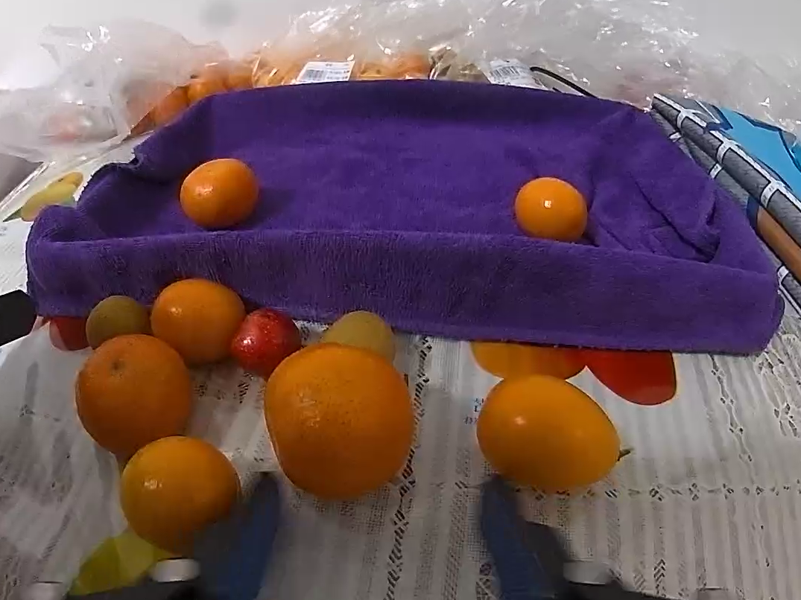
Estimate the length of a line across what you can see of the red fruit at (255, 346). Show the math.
Physical span: about 2.4 cm
Edge pixels: (236, 364), (288, 318)
Span in the image = sqrt((288 - 236)^2 + (364 - 318)^2) = 69 px
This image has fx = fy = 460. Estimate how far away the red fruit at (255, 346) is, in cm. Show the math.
Distance from the camera = focal length * physical span / span in the image = 460 * 2.4 / 69 = 16.0 cm
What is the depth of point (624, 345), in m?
0.16
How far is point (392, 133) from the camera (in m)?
0.29
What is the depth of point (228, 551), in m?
0.08
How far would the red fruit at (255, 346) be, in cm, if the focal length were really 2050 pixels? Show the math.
Distance from the camera = focal length * physical span / span in the image = 2050 * 2.4 / 69 = 71.3 cm
